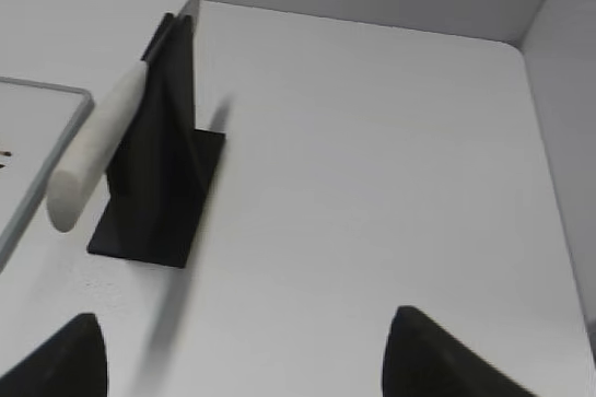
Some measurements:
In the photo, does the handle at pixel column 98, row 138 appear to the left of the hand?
Yep.

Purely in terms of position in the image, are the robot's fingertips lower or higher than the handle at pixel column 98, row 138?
Lower.

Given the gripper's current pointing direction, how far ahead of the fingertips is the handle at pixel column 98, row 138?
0.188 m.

